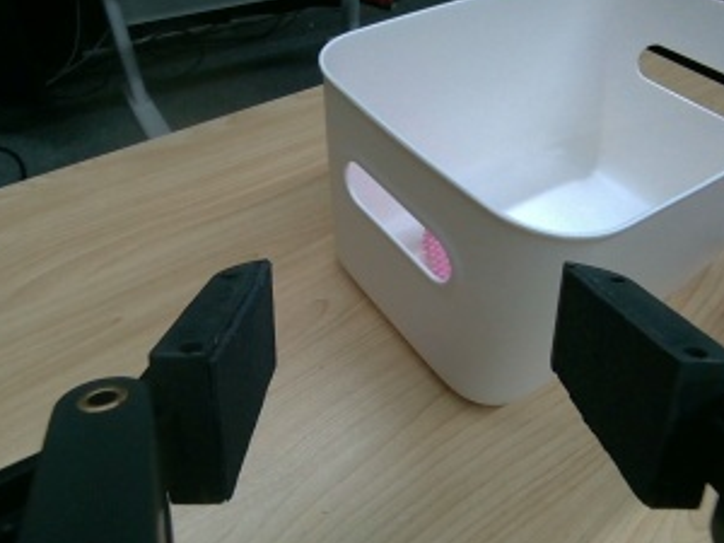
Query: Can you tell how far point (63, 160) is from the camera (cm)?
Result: Roughly 151.5 centimetres.
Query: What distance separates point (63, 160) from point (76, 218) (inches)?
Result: Roughly 52.4 inches.
